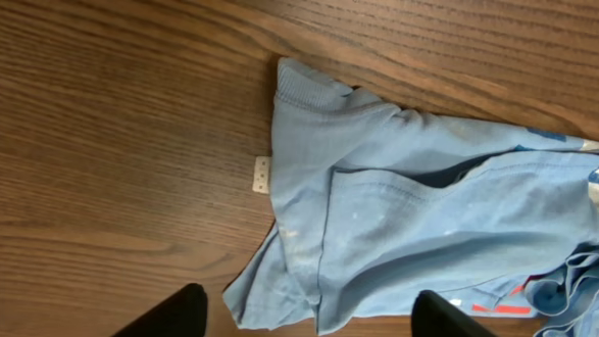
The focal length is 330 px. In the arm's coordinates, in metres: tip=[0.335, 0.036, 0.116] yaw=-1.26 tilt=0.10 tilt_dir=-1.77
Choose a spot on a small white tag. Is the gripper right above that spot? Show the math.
Small white tag: at (262, 162)
Going straight down, the gripper lands at: (293, 147)
Error right in the image ~ -0.019 m
Error up in the image ~ -0.014 m
Image right, in the arm's axes = (cos(yaw), sin(yaw)) = (cos(-1.26), sin(-1.26)) = (0.306, -0.952)
Image up, in the arm's axes = (-sin(yaw), cos(yaw)) = (0.952, 0.306)
Move = error right * image right + error up * image up = -0.019 * (0.306, -0.952) + (-0.014) * (0.952, 0.306) = (-0.019, 0.014) m
Goal = tip + move = (0.335, 0.036) + (-0.019, 0.014) = (0.316, 0.050) m
Distance to move = sqrt((-0.019)**2 + 0.014**2) = 0.024 m
Lined up (within 0.02 m)? 0.024 >= 0.02, so no
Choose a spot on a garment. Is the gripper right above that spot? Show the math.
Garment: at (450, 205)
Going straight down, the gripper lands at: (293, 147)
Error right in the image ~ 0.104 m
Error up in the image ~ -0.043 m
Image right, in the arm's axes = (cos(yaw), sin(yaw)) = (cos(-1.26), sin(-1.26)) = (0.306, -0.952)
Image up, in the arm's axes = (-sin(yaw), cos(yaw)) = (0.952, 0.306)
Move = error right * image right + error up * image up = 0.104 * (0.306, -0.952) + (-0.043) * (0.952, 0.306) = (-0.009, -0.112) m
Goal = tip + move = (0.335, 0.036) + (-0.009, -0.112) = (0.326, -0.076) m
Distance to move = sqrt((-0.009)**2 + (-0.112)**2) = 0.112 m
Lined up (within 0.02 m)? 0.112 >= 0.02, so no
